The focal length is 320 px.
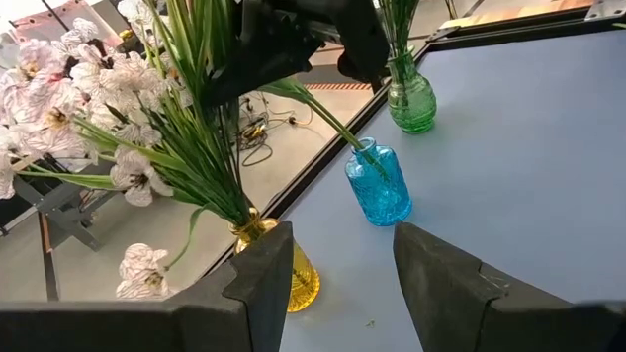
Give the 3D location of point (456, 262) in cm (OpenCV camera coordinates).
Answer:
(3.3, 2.0, 7.3)

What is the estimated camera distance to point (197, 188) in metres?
0.265

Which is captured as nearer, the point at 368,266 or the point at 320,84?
the point at 368,266

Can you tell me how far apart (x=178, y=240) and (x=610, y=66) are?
221.5cm

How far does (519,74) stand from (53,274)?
3.211 m

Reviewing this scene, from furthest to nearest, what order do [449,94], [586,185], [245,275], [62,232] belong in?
1. [62,232]
2. [449,94]
3. [586,185]
4. [245,275]

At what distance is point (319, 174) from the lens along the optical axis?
0.552m

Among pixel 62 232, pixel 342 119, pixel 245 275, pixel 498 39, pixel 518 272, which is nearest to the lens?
pixel 245 275

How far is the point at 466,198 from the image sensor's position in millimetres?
386

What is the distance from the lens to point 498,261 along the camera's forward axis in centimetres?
31.0

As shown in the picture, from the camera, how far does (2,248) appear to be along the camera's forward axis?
10.993 feet

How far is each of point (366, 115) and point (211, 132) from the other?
1.414 ft

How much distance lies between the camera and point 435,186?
42.1 centimetres

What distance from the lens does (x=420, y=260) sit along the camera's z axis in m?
0.084

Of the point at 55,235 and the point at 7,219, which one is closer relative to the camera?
the point at 55,235

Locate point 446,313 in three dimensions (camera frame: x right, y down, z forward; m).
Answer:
(0.030, 0.031, 0.072)

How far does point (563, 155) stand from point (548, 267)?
160mm

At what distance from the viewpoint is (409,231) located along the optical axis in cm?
9.4

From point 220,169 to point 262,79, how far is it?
0.274ft

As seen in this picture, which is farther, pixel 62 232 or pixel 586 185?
pixel 62 232

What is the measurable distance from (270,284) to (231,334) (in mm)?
23

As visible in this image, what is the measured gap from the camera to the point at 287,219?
499 millimetres

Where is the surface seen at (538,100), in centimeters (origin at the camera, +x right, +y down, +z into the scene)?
(33.2, -11.1, 46.6)
